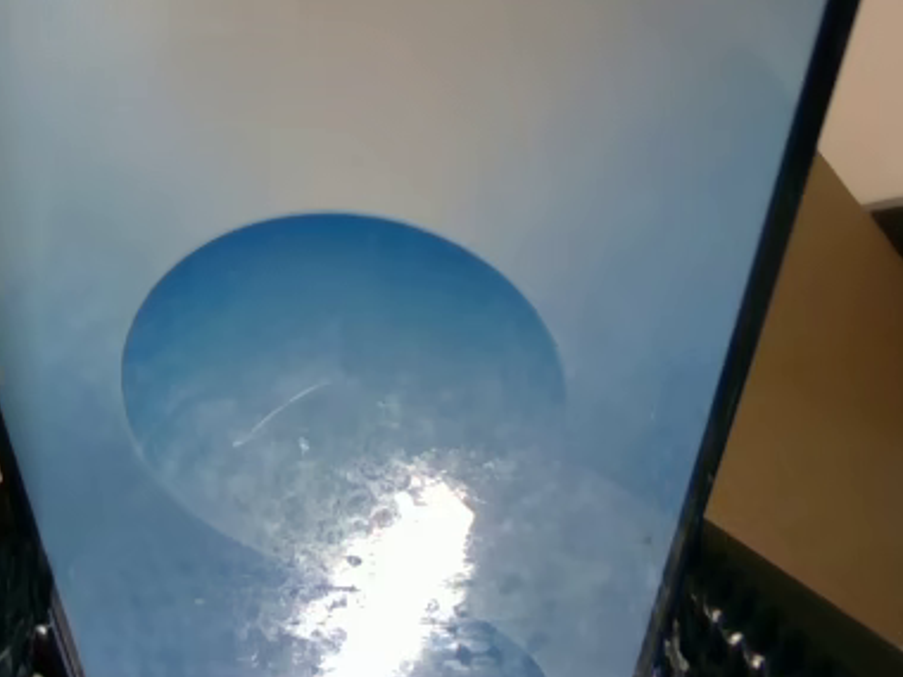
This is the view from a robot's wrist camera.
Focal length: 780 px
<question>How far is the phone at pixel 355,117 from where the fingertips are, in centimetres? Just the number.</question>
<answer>5.7</answer>
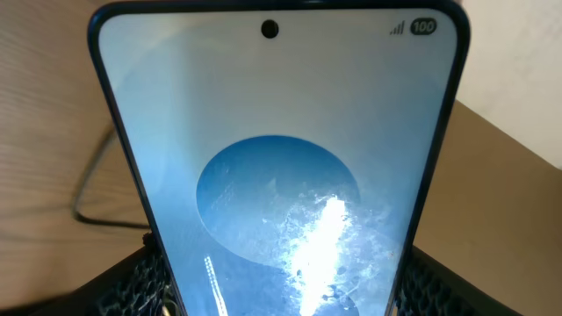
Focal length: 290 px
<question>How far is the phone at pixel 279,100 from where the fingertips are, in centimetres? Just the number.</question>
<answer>5.6</answer>
